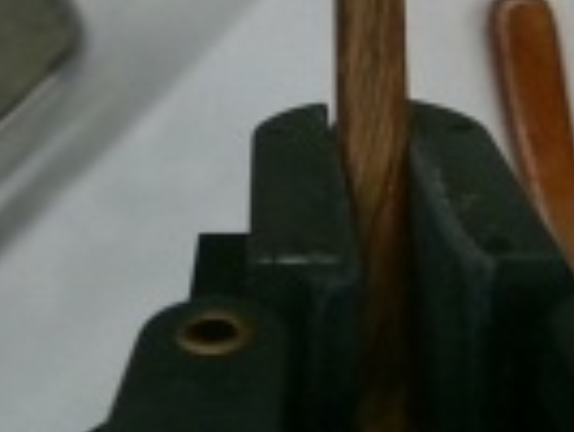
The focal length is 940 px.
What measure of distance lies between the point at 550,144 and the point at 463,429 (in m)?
0.142

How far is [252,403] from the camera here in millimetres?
65

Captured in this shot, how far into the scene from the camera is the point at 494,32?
0.711 feet

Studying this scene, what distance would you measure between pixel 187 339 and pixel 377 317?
0.98 inches

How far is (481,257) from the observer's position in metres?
0.077

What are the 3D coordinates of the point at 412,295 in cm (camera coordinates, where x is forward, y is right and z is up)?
(9.2, 1.2, -0.8)

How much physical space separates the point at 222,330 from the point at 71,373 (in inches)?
5.32

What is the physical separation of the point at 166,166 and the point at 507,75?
0.081 meters

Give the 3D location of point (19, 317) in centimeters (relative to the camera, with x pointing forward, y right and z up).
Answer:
(20.4, -5.7, -2.1)

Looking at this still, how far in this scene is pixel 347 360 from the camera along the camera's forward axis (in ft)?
0.262

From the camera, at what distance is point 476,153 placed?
0.311 ft

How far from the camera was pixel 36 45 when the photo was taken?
0.199m

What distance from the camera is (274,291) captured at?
0.079 metres

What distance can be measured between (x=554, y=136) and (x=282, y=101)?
6.2cm

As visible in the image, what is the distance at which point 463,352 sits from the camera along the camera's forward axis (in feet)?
0.257

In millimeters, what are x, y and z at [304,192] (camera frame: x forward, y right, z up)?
(90, 2, 2)

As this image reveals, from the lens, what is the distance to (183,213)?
0.210 metres
